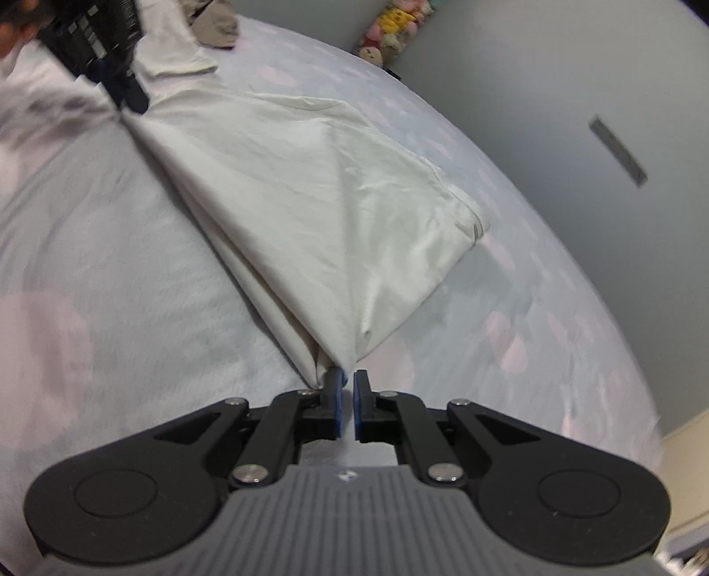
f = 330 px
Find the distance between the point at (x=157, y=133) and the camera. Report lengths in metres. 0.18 m
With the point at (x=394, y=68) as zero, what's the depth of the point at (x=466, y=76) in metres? -0.24 m
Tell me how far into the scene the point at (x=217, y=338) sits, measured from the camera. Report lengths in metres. 0.15 m
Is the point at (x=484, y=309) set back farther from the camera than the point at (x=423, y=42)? No
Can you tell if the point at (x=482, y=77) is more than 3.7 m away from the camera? No
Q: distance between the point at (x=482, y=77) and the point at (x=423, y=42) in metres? 0.46 m
